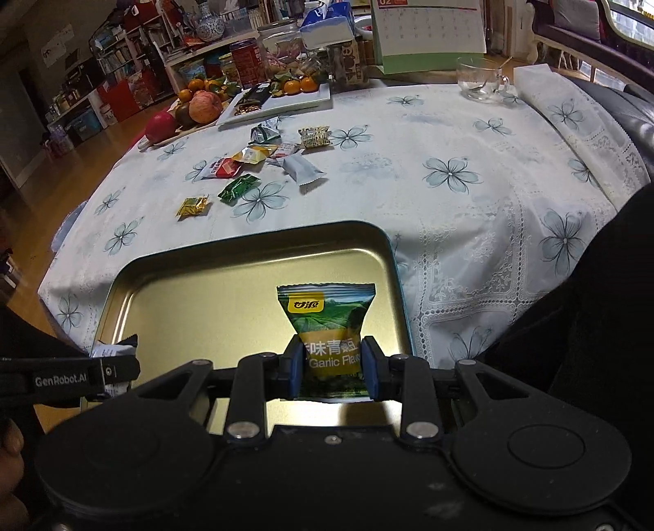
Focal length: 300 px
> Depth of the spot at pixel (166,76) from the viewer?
approximately 214.1cm
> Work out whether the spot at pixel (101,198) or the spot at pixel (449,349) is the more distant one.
the spot at pixel (101,198)
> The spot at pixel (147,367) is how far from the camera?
approximately 25.7cm
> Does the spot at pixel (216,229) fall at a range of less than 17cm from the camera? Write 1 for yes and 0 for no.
0
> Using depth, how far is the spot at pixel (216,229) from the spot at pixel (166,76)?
approximately 288.6cm
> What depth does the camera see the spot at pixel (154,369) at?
approximately 25.5cm
